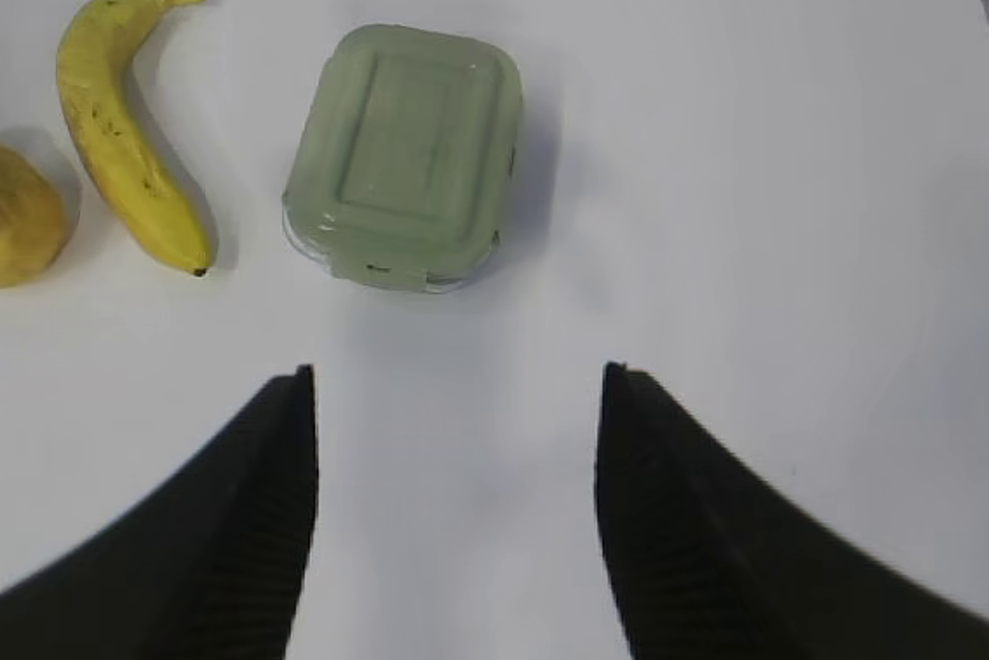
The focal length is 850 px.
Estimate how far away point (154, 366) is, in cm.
41.7
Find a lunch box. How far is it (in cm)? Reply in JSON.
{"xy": [404, 150], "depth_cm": 41.6}
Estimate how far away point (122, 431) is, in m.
0.401
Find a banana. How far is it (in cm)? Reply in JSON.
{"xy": [129, 119], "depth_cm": 44.4}
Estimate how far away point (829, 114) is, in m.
0.515
